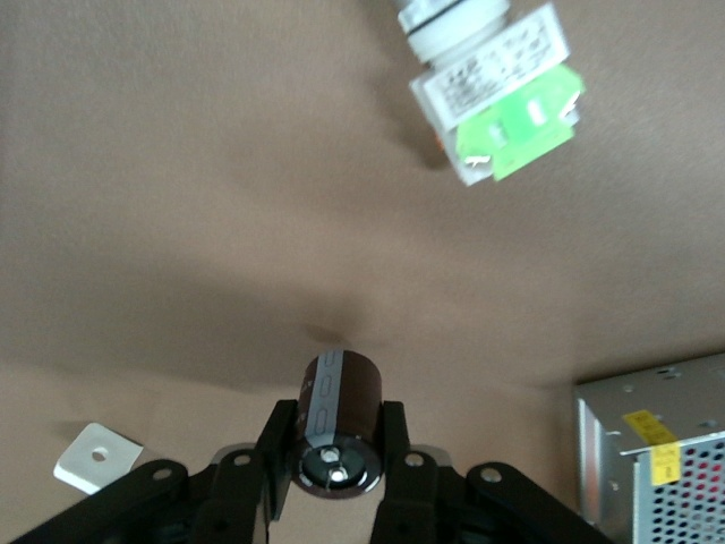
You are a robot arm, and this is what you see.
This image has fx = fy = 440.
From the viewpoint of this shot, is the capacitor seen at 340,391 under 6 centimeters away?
no
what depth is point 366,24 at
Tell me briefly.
From the lens, point 366,24 is about 13.1 centimeters away.
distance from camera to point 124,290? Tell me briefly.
Relative to the camera, point 124,290 sits at a depth of 16.4 centimeters.
